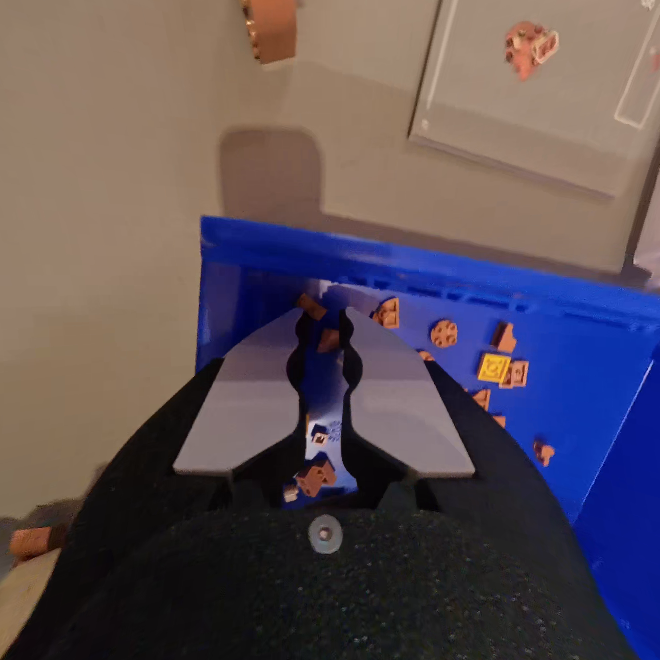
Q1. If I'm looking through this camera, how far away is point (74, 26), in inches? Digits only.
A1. 4.6

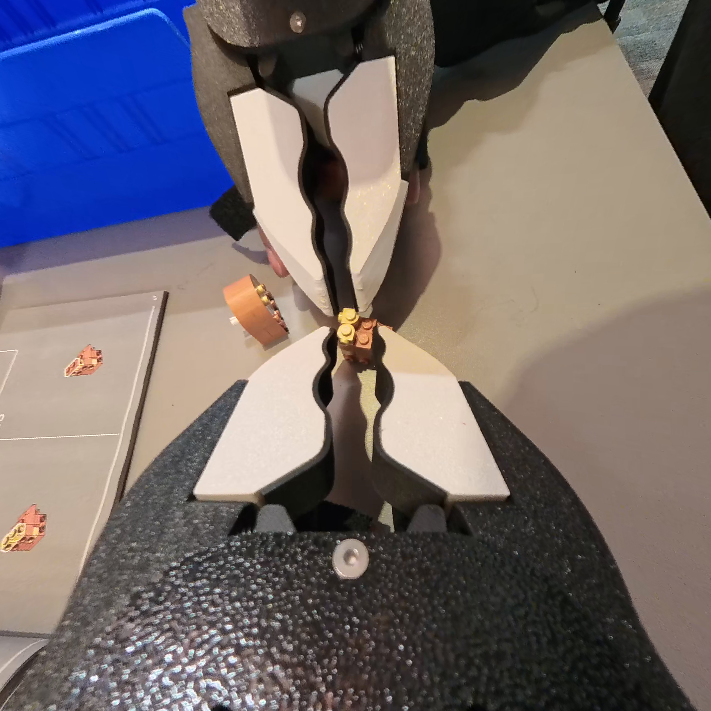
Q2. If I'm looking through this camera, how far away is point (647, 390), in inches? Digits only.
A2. 5.4

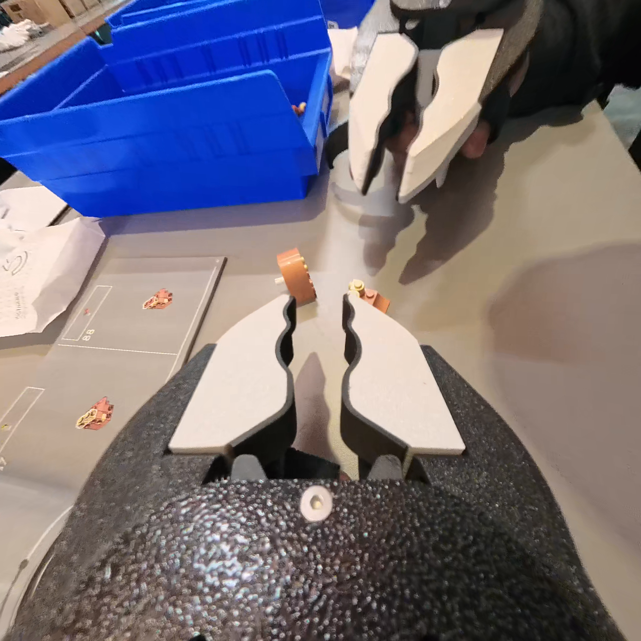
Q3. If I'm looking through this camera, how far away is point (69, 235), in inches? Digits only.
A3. 9.8

